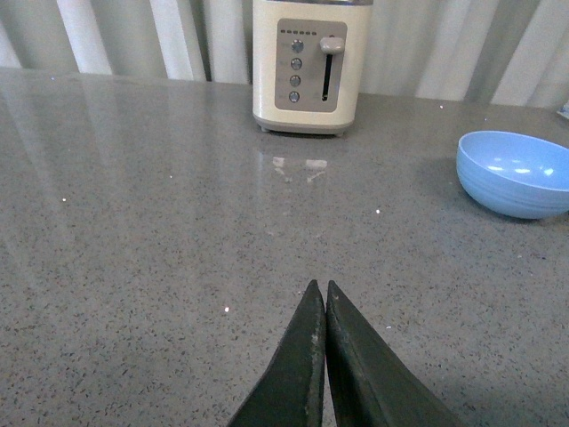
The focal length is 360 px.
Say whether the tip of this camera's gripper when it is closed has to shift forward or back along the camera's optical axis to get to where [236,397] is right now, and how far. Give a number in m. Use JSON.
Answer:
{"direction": "forward", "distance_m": 0.103}

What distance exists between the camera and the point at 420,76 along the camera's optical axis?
2.322 ft

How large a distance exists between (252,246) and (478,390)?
0.637 ft

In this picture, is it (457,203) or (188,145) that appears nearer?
(457,203)

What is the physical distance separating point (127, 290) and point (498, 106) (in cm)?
75.1

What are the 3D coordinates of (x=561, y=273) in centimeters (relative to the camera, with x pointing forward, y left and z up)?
(30.3, -23.9, -4.7)

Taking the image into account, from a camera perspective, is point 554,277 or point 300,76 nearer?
point 554,277

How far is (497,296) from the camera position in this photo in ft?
0.914

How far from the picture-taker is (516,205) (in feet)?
1.088

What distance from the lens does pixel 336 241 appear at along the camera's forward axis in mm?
326

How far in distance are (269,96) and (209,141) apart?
4.10 inches

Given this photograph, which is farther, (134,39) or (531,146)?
(134,39)

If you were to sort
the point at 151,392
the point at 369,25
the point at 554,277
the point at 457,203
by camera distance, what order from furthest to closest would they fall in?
1. the point at 369,25
2. the point at 457,203
3. the point at 554,277
4. the point at 151,392

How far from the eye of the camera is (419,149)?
0.509m

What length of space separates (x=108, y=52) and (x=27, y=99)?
0.198 m

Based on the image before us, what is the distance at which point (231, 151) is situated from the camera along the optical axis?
18.62 inches

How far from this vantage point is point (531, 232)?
0.351 metres

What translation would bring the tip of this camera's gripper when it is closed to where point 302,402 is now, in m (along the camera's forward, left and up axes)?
(-0.042, 0.006, -0.010)

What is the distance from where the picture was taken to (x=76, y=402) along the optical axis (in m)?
0.198

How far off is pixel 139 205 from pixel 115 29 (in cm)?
54.9

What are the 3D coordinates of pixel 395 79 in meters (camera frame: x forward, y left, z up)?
(0.719, -0.226, 0.283)

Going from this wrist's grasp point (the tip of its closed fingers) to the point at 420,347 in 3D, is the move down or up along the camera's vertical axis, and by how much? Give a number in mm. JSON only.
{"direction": "down", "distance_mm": 65}

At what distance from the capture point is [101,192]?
0.376 meters

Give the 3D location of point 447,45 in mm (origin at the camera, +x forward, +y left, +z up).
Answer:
(649, -302, 319)

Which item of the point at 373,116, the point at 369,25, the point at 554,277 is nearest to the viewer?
the point at 554,277

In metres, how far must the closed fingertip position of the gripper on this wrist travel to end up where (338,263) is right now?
0.204

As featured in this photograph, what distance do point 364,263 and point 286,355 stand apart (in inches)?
9.58
